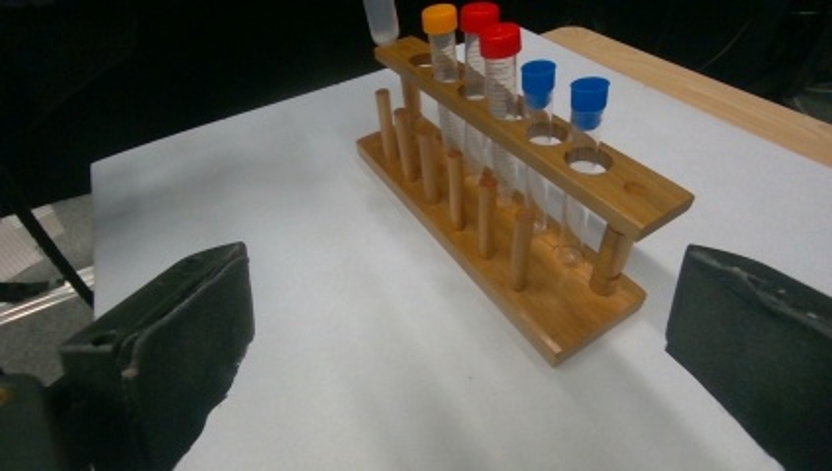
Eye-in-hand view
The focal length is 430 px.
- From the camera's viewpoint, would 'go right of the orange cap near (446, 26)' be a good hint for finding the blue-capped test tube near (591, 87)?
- Yes.
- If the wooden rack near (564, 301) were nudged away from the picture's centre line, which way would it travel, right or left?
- Right.
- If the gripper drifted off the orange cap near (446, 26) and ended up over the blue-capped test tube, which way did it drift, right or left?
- Right.
